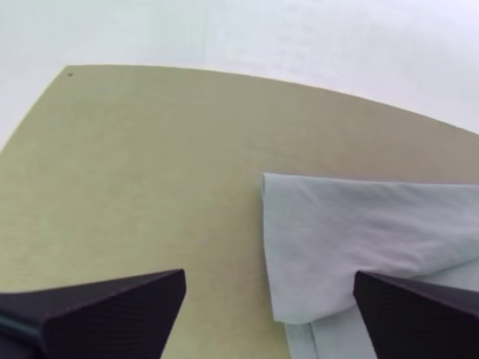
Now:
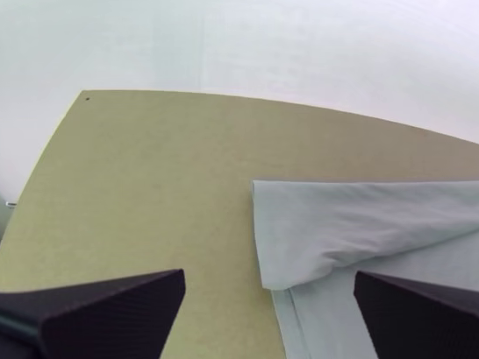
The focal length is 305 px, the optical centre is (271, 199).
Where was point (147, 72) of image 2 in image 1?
[142, 45]
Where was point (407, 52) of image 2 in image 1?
[440, 37]
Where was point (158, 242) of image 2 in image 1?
[137, 251]
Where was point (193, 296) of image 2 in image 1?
[180, 325]
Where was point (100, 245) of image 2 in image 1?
[65, 251]
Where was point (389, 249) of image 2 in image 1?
[428, 264]
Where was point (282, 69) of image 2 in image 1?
[299, 47]
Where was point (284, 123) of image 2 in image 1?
[301, 107]
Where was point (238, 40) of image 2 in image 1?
[248, 10]
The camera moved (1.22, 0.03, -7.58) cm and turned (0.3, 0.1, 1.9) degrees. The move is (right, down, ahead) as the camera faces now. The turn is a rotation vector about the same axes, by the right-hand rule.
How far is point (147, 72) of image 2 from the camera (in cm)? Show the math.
Same point in image 1: (142, 45)
Lens distortion: too large to triangulate
Estimated depth ≈ 42.9 cm
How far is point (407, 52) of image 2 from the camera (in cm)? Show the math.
Same point in image 1: (440, 37)
Lens distortion: too large to triangulate
Estimated depth ≈ 42.4 cm
